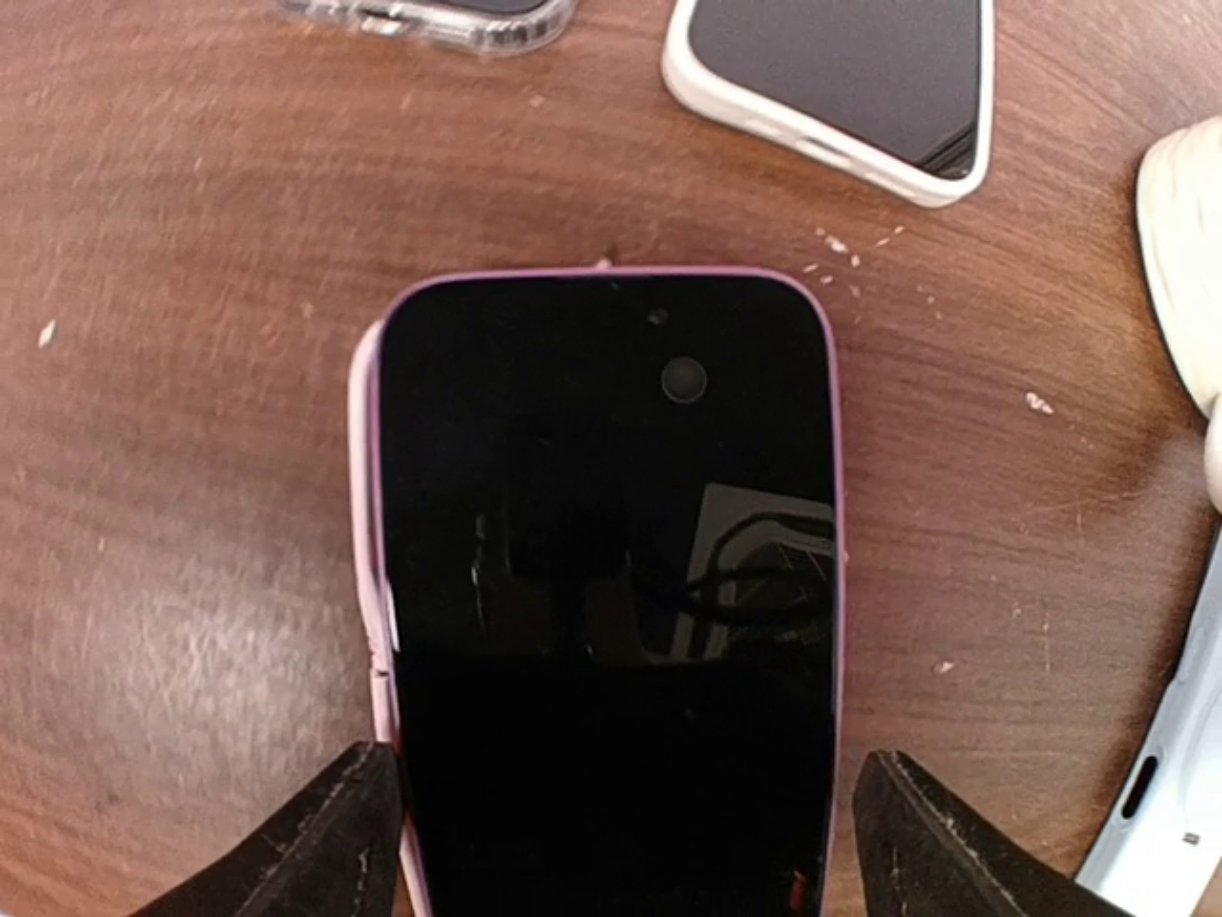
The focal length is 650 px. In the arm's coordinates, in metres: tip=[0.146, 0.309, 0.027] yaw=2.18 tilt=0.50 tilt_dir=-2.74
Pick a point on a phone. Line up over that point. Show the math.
Phone: at (875, 86)
Spot straight below the gripper: (630, 800)
Offset right in the picture: about 0.057 m
Offset up in the picture: about 0.134 m
Picture right, in the arm's axes = (cos(yaw), sin(yaw)) = (cos(2.18), sin(2.18)) = (-0.572, 0.820)
Picture up, in the arm's axes = (-sin(yaw), cos(yaw)) = (-0.820, -0.572)
Move = offset right * picture right + offset up * picture up = 0.057 * (-0.572, 0.820) + 0.134 * (-0.820, -0.572) = (-0.142, -0.030) m
Target = tip + move = (0.146, 0.309) + (-0.142, -0.030) = (0.004, 0.279) m
Distance to move = sqrt((-0.142)^2 + (-0.030)^2) = 0.145 m
Lined up to begin with (within 0.02 m)? 0.145 >= 0.02, so no
